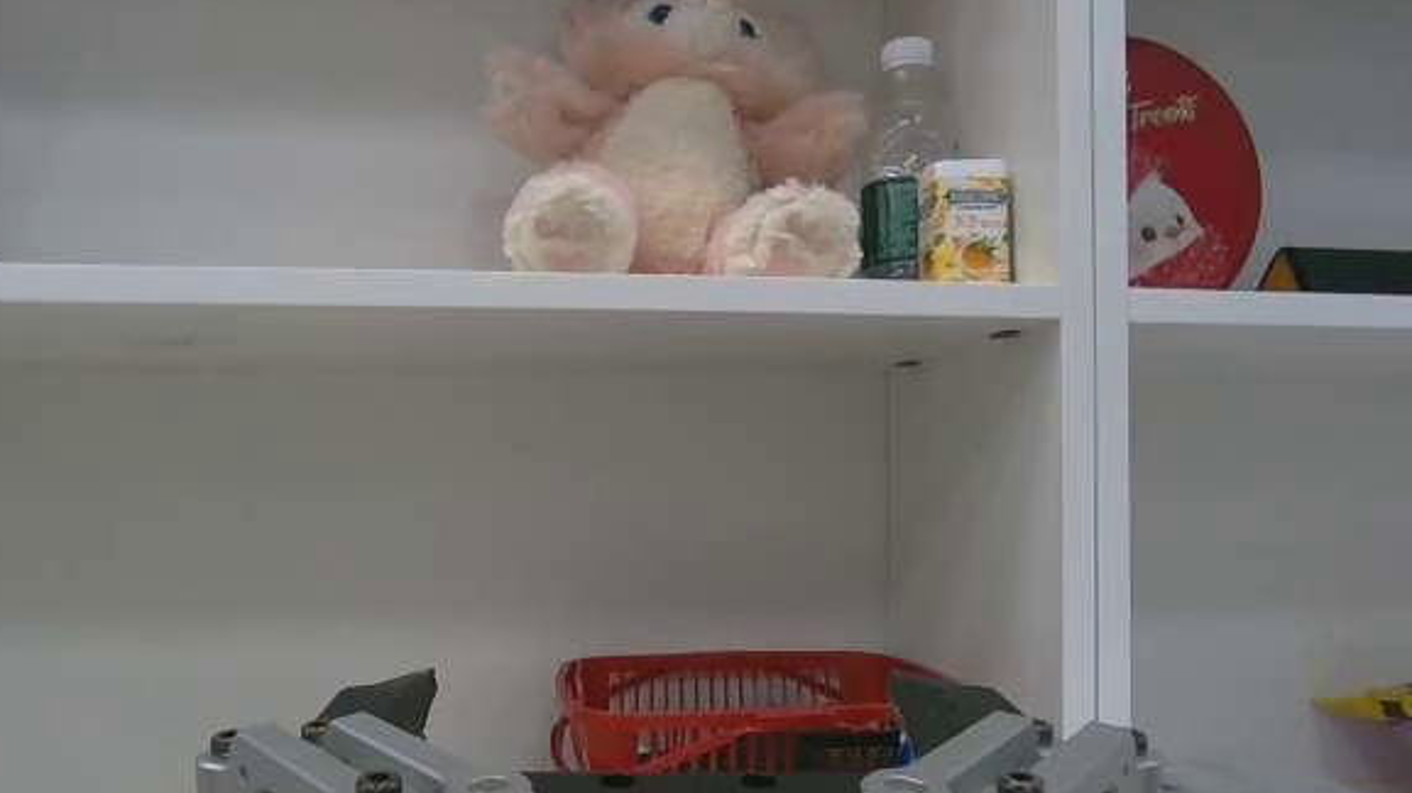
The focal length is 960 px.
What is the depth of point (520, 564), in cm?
70.0
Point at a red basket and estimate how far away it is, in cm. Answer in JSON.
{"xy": [794, 684], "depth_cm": 71.0}
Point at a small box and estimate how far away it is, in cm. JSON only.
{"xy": [962, 241], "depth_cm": 53.7}
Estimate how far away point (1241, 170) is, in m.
0.686
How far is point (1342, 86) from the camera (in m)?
0.775
